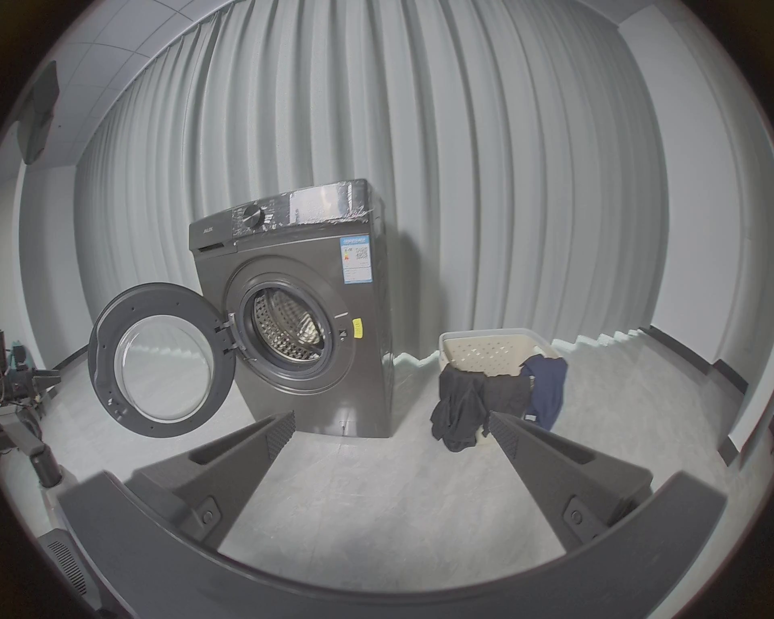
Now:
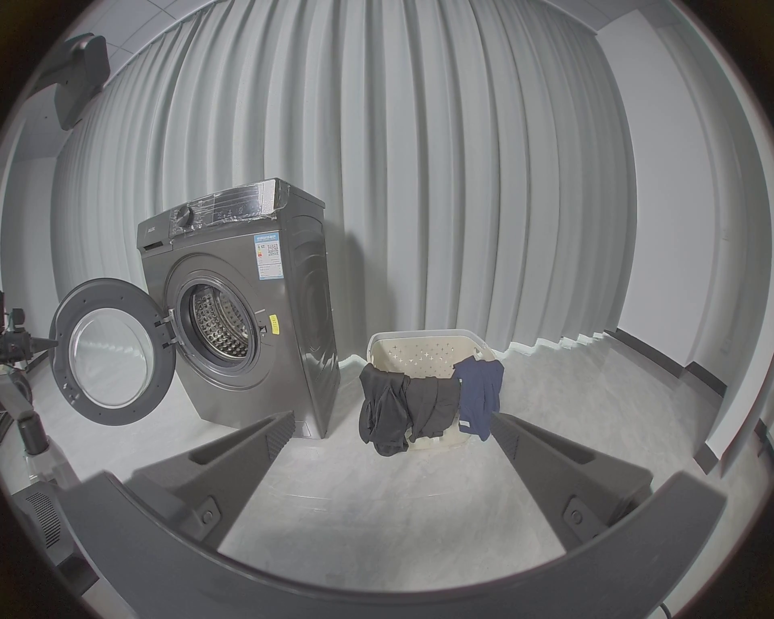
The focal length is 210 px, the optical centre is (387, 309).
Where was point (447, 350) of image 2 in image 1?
[507, 348]
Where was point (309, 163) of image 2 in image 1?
[361, 163]
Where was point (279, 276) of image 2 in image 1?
[368, 279]
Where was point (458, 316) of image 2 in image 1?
[506, 314]
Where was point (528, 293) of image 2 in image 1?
[571, 292]
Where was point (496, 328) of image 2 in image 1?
[541, 325]
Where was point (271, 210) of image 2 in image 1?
[361, 213]
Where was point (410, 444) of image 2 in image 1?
[481, 439]
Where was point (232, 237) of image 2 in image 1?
[313, 239]
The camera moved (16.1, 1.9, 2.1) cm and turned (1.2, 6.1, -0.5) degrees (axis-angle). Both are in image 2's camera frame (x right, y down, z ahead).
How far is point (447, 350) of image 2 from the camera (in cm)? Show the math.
Match in image 1: (507, 348)
Lens distortion: too large to triangulate
Depth by eye: about 78.8 cm
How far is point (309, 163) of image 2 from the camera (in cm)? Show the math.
Match in image 1: (361, 163)
Lens distortion: too large to triangulate
Depth by eye: about 83.8 cm
